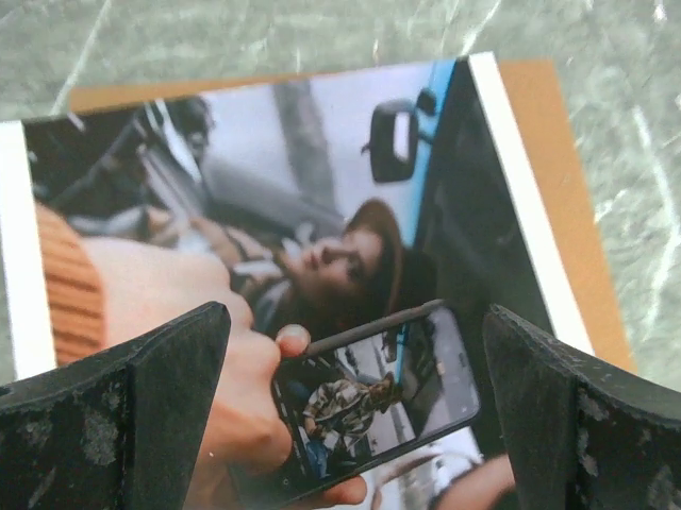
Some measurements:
**i need the depth for the matt brown board seen at (570,211)**
11.1 inches

**i need the depth for the surface at (498,145)**
11.3 inches

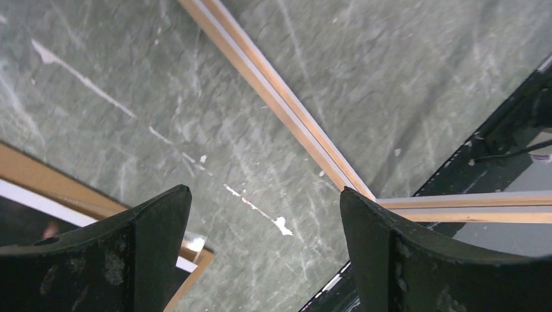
**i need the depth for the rail seen at (273,97)**
11.6 inches

**i need the depth for the surface at (396,249)**
3.2 inches

